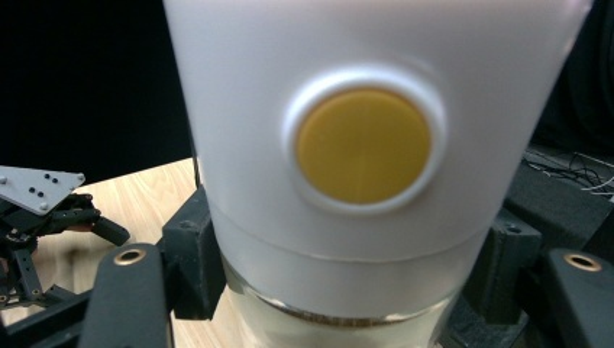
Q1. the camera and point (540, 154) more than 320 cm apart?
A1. No

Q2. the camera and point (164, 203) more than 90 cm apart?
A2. No

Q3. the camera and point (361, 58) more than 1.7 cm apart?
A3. Yes

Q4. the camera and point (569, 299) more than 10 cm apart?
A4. No

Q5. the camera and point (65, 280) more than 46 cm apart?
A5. No

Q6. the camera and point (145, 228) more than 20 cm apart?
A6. Yes

